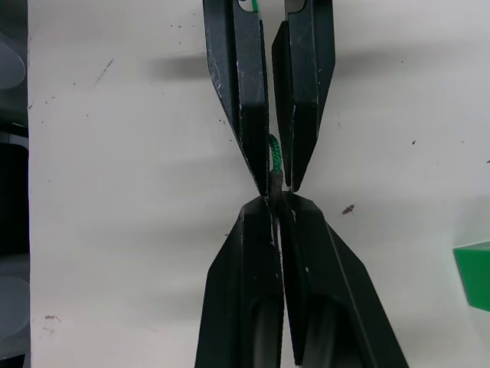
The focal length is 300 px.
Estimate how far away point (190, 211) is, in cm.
15.2
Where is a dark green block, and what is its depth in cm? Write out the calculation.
Location: (472, 257)
Endpoints: (472, 245), (472, 305)
Apparent size = 305 - 245 = 60 px
True size ≈ 3.0 cm
Depth = focal length · true size / apparent size = 300 · 3.0 / 60 = 15.0 cm
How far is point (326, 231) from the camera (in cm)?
7.4
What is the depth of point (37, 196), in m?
0.155
